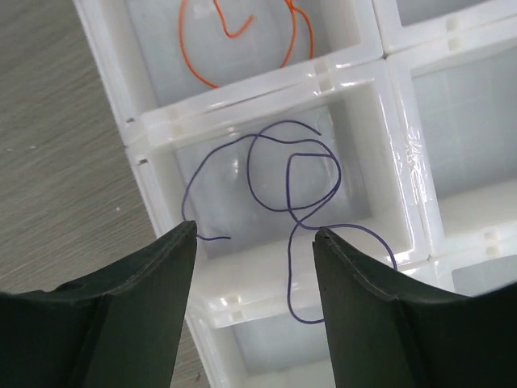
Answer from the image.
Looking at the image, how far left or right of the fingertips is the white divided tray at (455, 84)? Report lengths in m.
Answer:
right by 0.152 metres
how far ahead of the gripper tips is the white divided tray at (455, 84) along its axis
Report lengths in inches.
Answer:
about 5.4 inches
